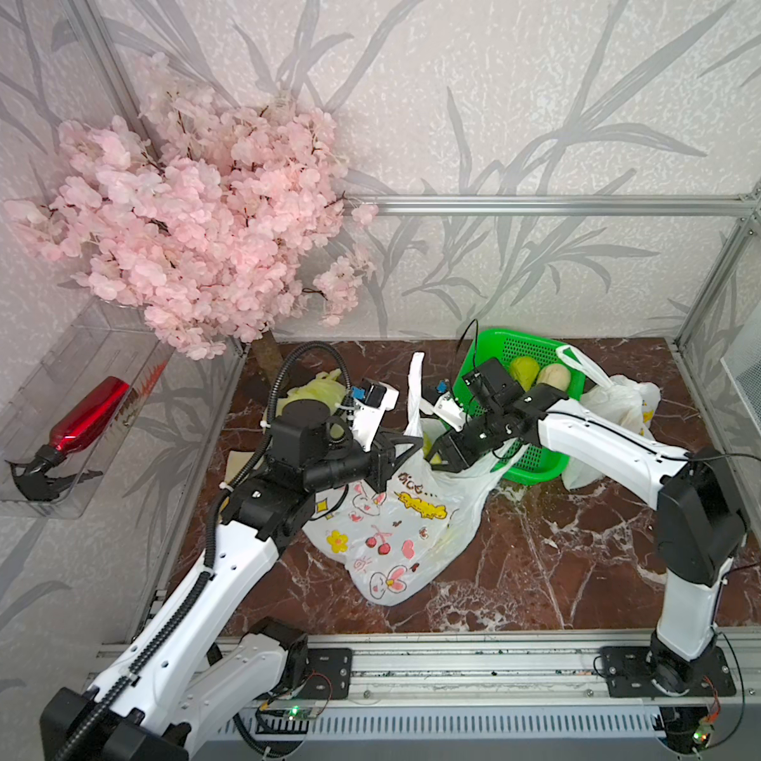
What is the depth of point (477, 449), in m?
0.752
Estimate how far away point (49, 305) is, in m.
0.681
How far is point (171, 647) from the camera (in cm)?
41.8
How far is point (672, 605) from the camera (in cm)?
59.9
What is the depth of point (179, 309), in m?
0.723
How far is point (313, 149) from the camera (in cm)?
75.2
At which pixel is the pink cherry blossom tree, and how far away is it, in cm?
(209, 217), 64.6 cm
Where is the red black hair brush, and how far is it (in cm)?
(113, 400), 66.5 cm
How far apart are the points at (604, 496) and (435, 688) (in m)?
0.478
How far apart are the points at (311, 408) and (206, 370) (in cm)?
69.3
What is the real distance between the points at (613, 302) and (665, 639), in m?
0.796
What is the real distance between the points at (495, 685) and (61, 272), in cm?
92.8
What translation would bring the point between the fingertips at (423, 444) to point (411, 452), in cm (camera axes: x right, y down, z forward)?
-1.7, 1.0, -1.3
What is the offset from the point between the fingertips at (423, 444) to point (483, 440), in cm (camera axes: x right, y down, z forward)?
9.3, -0.1, 3.6
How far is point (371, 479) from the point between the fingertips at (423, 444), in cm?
10.4
